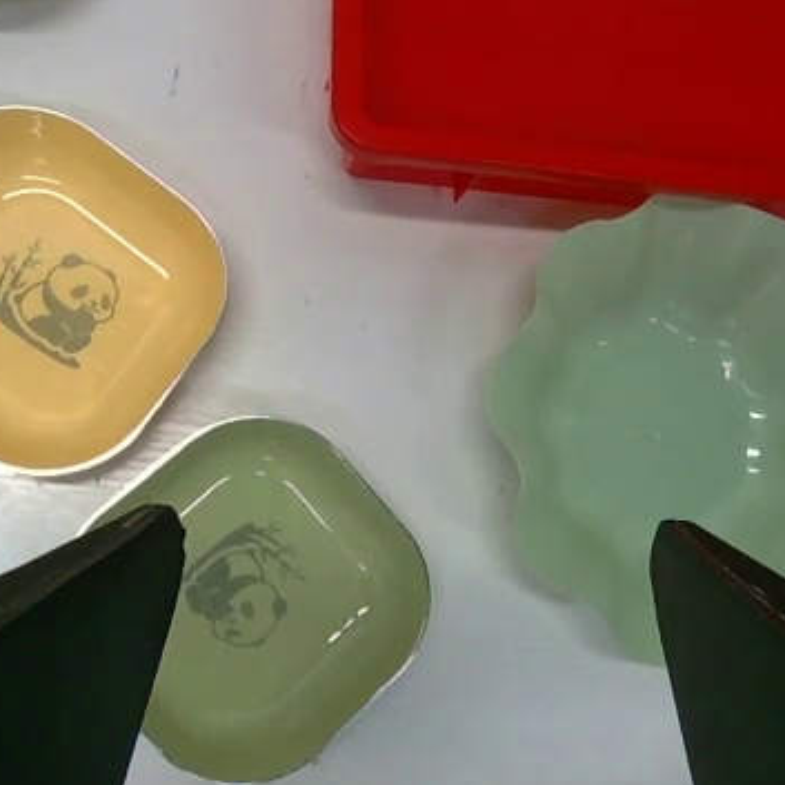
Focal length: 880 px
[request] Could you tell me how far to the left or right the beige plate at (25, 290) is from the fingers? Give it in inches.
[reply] The sideways correction needed to align the end effector with the beige plate at (25, 290) is 7.5 inches to the left.
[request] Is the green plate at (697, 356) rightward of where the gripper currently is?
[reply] yes
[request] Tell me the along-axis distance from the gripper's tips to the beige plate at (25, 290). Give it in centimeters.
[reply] The gripper's remaining advance to be level with the beige plate at (25, 290) is 22.2 centimeters.
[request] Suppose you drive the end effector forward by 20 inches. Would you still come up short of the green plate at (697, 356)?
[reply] no
